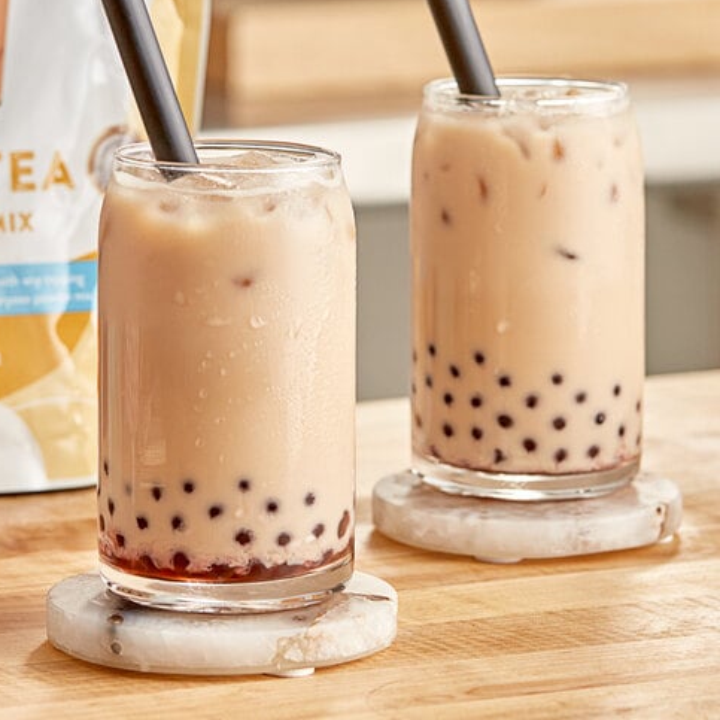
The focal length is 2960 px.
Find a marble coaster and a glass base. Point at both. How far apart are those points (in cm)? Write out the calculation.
Marble coaster: pixel (219, 635), depth: about 83.9 cm
Glass base: pixel (231, 591), depth: about 85.1 cm
Offset in the image plane: about 1.2 cm
Depth offset = 85.1 - 83.9 = 1.2 cm
Straight-line distance = sqrt(offset in the image plane^2 + depth offset^2) = sqrt(1.2^2 + 1.2^2) = 1.7 cm
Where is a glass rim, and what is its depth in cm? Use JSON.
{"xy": [230, 145], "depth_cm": 87.2}
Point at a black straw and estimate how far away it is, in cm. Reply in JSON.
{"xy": [137, 40], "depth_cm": 84.0}
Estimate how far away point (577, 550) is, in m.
0.945
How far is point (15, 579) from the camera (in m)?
0.928
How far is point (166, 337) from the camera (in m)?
0.837
